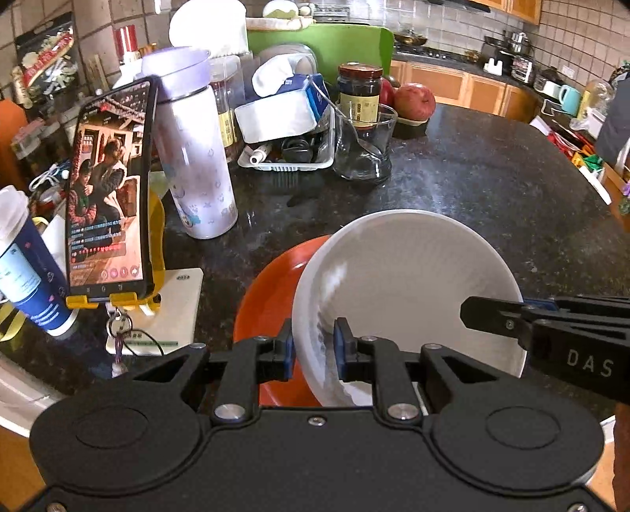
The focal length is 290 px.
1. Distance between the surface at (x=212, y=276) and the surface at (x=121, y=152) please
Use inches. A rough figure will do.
6 inches
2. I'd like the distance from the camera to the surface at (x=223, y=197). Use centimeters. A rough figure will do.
28 centimeters
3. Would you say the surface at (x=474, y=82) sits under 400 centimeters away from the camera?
yes
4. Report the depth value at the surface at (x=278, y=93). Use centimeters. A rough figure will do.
32 centimeters
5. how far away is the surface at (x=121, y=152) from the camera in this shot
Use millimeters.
161 millimeters
